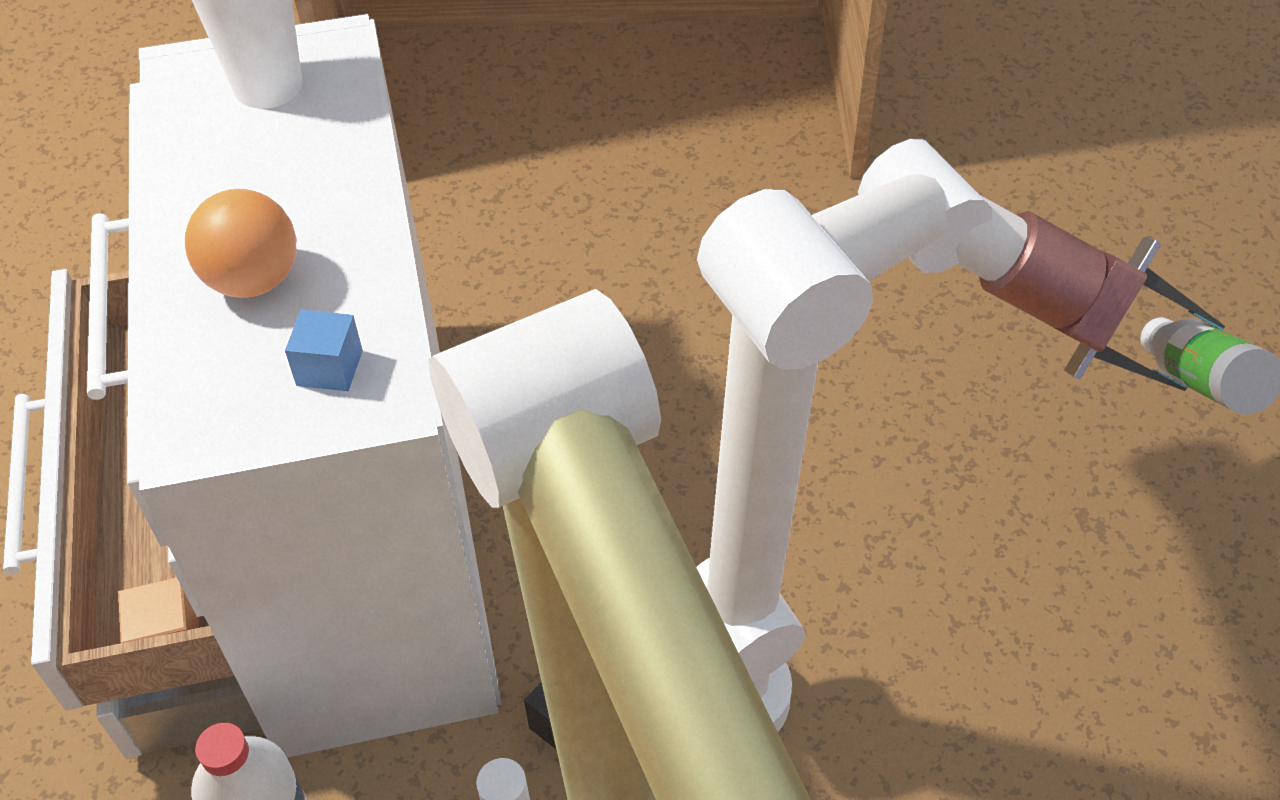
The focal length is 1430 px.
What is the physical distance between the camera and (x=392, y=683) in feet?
3.379

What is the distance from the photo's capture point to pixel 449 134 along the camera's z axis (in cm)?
152.3

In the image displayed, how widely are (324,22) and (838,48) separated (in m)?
0.638

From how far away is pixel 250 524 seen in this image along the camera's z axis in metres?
0.850

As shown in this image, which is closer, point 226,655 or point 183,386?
point 183,386

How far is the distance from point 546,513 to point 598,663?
62mm

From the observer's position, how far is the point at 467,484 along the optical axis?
1.236 m

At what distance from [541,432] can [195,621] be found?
0.554 m

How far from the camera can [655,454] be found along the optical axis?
4.106ft

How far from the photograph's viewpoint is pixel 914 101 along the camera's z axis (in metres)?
1.540

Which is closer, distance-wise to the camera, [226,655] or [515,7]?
[226,655]

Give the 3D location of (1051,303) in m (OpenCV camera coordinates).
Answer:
(0.290, -0.068, 1.006)

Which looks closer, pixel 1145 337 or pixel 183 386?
pixel 183 386

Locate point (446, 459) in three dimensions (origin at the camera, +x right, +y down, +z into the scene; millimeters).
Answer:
(-116, 36, 853)

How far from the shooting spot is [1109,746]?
1072 millimetres

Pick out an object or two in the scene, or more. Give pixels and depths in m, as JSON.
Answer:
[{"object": "ball", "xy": [240, 243], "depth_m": 0.846}]

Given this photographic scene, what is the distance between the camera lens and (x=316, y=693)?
1.017 meters

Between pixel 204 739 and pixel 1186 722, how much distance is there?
0.714 m
